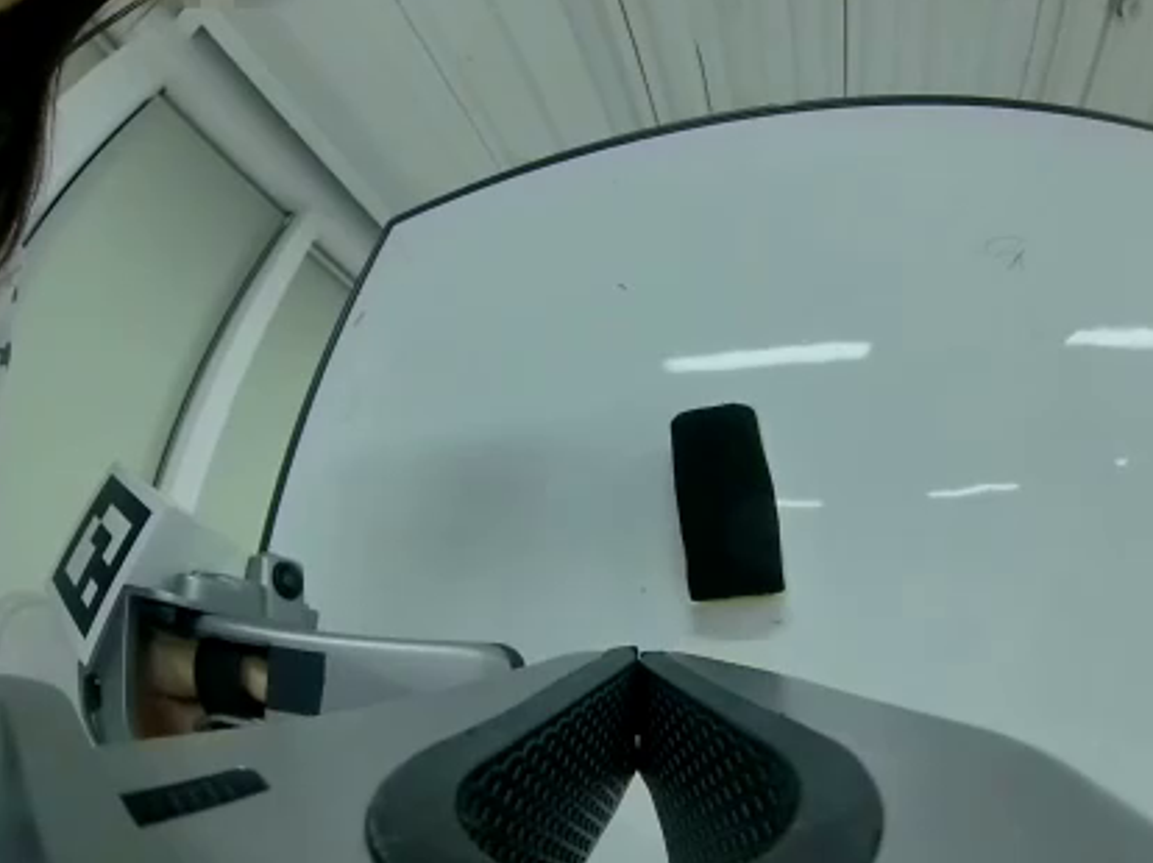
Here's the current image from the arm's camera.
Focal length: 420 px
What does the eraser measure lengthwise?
It comes to about 11.7 centimeters.

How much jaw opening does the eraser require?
5.9 centimeters, roughly.

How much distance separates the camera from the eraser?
It's roughly 24.3 centimeters from the lens.

